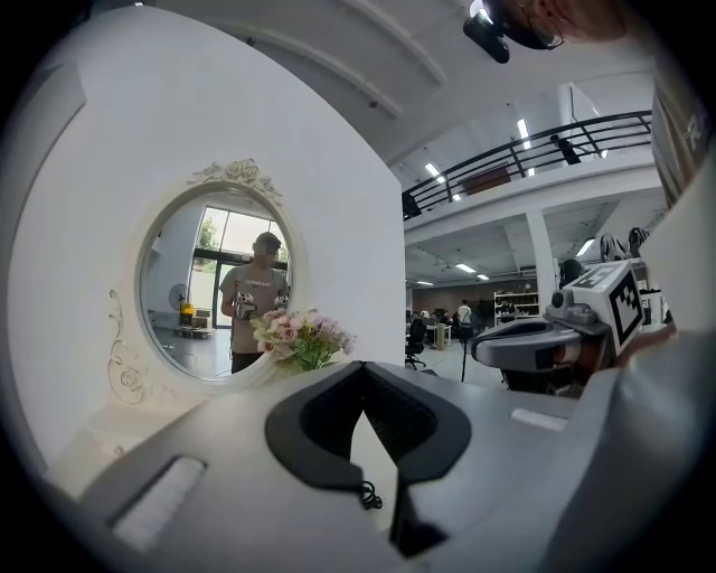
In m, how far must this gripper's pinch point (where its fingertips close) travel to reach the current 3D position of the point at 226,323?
0.478

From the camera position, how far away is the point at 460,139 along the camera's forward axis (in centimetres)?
313.2

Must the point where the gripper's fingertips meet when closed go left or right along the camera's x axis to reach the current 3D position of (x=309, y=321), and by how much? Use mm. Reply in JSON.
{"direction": "left", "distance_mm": 131}

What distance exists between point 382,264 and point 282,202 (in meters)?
0.518

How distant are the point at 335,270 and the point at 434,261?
13.987 ft

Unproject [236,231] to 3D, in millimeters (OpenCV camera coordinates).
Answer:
(-366, -156, 426)

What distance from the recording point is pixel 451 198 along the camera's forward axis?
8.234 feet

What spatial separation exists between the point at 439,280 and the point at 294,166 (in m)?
5.221

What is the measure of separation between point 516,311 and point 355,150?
5671 mm

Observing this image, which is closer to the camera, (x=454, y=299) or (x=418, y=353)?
(x=418, y=353)

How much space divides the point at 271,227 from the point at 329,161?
409mm

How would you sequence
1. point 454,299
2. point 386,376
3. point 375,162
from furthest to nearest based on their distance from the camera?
point 454,299, point 375,162, point 386,376

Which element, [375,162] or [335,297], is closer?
[335,297]

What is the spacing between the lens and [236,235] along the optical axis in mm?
426

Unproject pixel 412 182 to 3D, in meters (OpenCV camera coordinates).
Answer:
(1.699, -3.259, 4.876)

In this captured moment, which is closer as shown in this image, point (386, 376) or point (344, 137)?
point (386, 376)

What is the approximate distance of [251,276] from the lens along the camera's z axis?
449mm

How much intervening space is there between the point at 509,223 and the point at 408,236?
1.709m

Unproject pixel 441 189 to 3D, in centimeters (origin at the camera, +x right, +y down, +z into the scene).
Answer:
(153.6, -176.9, 276.6)

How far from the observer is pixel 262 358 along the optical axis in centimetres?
42.6

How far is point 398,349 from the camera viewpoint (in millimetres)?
867

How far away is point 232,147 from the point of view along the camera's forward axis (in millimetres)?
371

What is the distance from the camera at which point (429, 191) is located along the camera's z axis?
2975mm

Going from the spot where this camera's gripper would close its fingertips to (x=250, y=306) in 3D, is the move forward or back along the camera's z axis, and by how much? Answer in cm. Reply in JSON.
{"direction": "forward", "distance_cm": 32.8}

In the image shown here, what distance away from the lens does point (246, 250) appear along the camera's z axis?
1.455 ft

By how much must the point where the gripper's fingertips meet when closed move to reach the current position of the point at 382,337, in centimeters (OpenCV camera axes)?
(9.7, 20.3, 66.4)

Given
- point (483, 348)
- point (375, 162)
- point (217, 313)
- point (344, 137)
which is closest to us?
point (483, 348)
